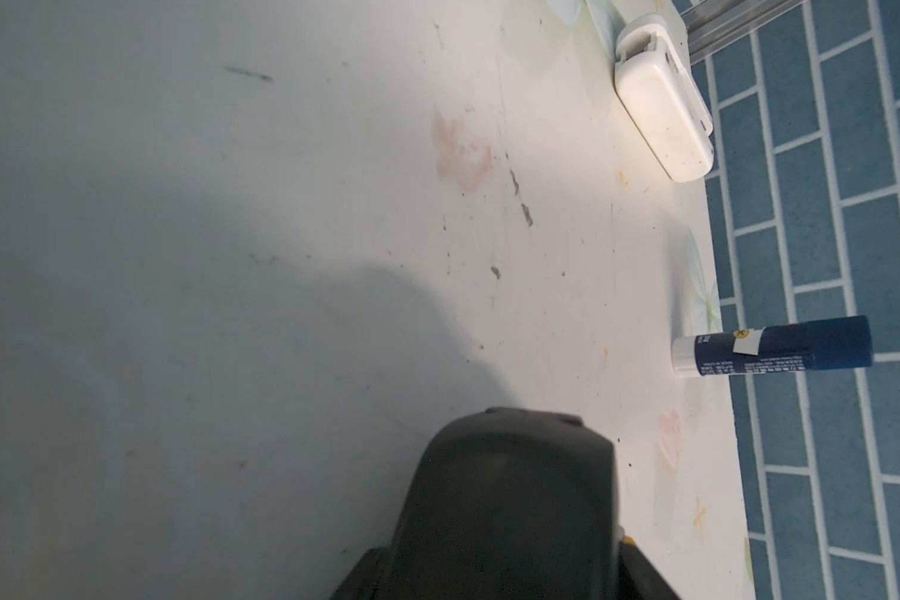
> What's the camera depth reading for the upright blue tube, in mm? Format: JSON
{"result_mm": 223}
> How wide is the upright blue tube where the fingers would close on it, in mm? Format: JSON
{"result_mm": 25}
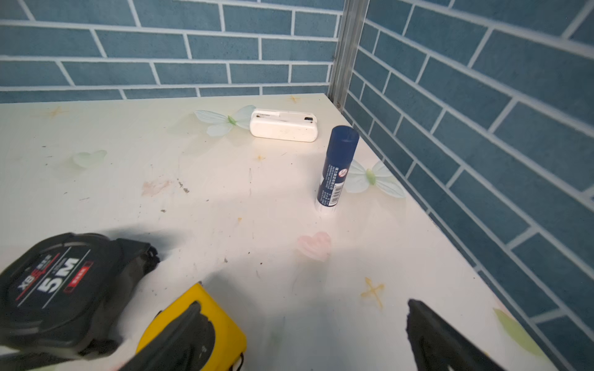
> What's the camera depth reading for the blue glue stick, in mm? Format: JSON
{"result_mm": 197}
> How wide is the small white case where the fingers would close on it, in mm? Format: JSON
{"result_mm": 44}
